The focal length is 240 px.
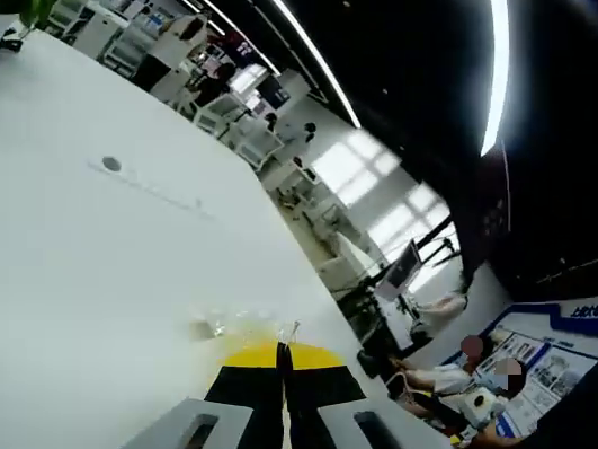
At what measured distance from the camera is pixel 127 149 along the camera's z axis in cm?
37.4

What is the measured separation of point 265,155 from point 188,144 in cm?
253.3

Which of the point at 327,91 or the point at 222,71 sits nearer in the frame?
the point at 222,71

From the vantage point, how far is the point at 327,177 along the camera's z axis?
5555mm

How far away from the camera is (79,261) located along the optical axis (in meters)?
0.171

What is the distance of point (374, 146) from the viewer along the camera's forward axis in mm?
5364

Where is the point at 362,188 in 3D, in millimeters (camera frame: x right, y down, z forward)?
(1414, -793, 5189)

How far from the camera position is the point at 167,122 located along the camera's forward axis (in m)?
0.643

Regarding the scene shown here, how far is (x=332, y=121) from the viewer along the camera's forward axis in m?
5.928

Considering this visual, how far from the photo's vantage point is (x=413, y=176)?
4.818m

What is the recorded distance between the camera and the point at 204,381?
0.209 meters

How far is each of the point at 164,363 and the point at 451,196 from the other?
2.644ft

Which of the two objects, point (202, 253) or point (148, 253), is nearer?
point (148, 253)

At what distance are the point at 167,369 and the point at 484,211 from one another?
1.032 m

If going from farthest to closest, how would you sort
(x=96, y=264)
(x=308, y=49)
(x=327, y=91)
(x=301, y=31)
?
(x=327, y=91), (x=308, y=49), (x=301, y=31), (x=96, y=264)

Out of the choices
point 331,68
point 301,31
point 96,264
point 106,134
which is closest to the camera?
point 96,264

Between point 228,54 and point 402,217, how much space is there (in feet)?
14.198

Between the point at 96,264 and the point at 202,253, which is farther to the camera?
the point at 202,253

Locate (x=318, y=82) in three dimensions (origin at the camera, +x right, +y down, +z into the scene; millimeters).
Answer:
(549, -3693, 5468)

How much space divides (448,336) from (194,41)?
572.0 centimetres

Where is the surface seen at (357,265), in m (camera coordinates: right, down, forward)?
(0.519, 0.359, 2.047)

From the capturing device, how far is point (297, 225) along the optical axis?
4596 millimetres

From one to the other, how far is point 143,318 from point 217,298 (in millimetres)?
140
